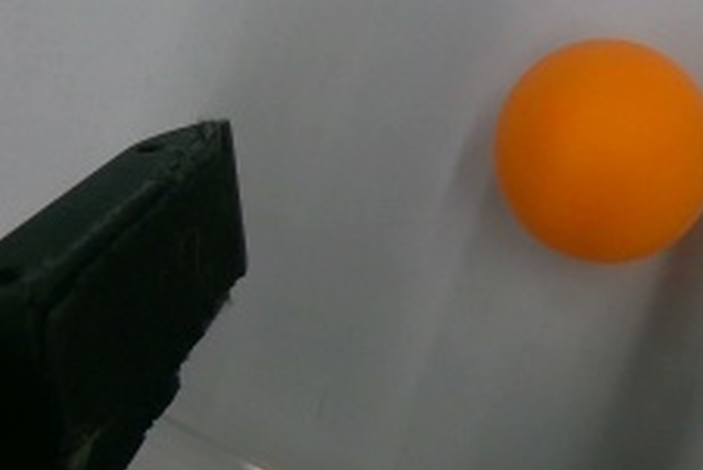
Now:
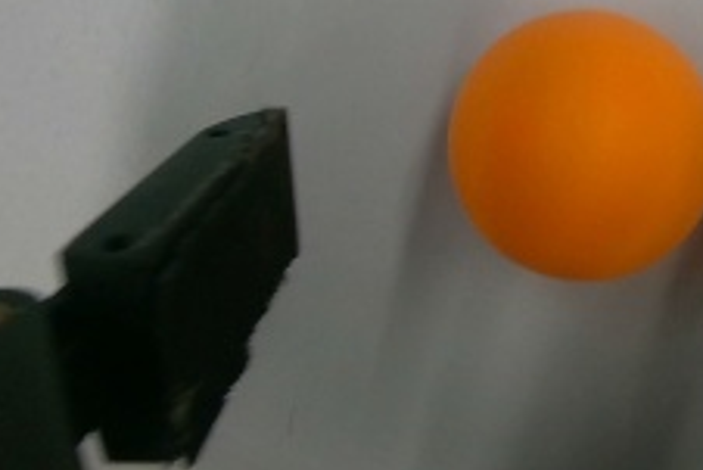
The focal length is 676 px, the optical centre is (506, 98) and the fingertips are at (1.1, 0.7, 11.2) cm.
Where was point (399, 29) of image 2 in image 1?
[448, 54]
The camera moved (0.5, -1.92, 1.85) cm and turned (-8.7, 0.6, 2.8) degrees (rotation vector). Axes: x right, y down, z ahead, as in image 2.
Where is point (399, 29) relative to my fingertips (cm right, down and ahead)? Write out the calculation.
In image 1: (448, 54)
Lens distortion: small
With the camera's turn undone = (448, 54) rotated by (8.7, -0.6, -2.8) degrees = (435, -48)
Parallax in y = -48 − 29 = -77 px
Pixels from centre = -48 − 98 = -146 px
Depth = (focal length × move down − pixels from centre × move ahead) / parallax = (676 × (-1.92) − (-146) × 1.85) / (-77) = (-1297.92 − (-270.1)) / (-77) = -1027.82 / (-77) = 13.3 cm
Right of the camera = (x − centre x) × depth / focal length = (399 − 506) × 13.3 / 676 = -2.1 cm
Down from the camera = (y − centre y) × depth / focal length = (29 − 98) × 13.3 / 676 = -1.4 cm
From the fingertips = (right, down, depth) − fingertips = (-2.1, -1.4, 13.3) − (1.1, 0.7, 11.2) = (-3.2, -2.1, 2.1) cm
Is that point where the fingertips would close? no
